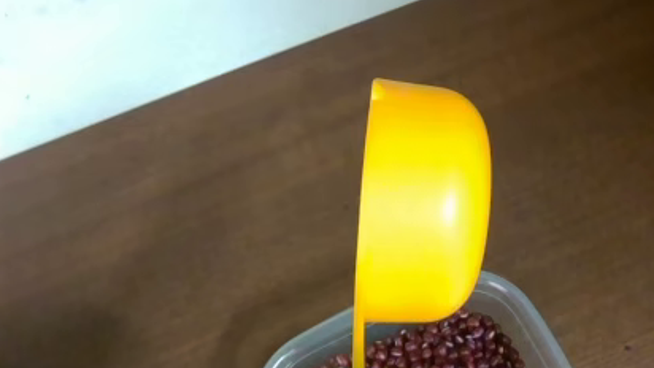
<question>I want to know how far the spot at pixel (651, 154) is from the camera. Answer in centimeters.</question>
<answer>Depth: 37.3 centimeters.</answer>
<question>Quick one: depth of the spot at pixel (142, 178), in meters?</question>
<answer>0.457 meters.</answer>
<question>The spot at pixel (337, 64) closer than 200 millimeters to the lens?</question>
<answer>No.</answer>
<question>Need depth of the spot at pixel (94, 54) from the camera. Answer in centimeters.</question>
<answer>I'd estimate 44.7 centimeters.</answer>
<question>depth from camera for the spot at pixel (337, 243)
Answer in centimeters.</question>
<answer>It's roughly 38.8 centimeters from the lens.</answer>
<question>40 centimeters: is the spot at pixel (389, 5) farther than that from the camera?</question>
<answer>Yes.</answer>
